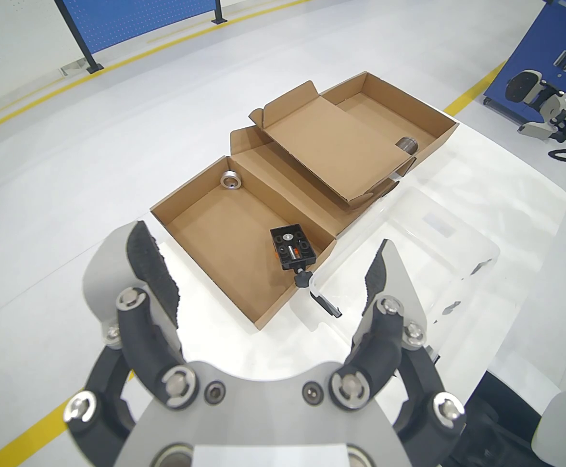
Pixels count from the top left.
Estimate the distance between the camera and the spot at pixel 435,19. Answer in cm. 255cm.
What depth would a depth sensor at the camera report for the spot at pixel 365,257 in cm? 49cm.
What's the spatial distance between the spot at pixel 304,362 and the spot at pixel 29,320 in cm? 135cm.
Report the depth value at the spot at pixel 29,320. Answer in cm. 92cm.
How far into the scene is the spot at pixel 304,362, counting from the camera in cm? 40cm.
Between the spot at pixel 446,38 and the spot at pixel 94,67, which is nearer the lens? The spot at pixel 94,67.
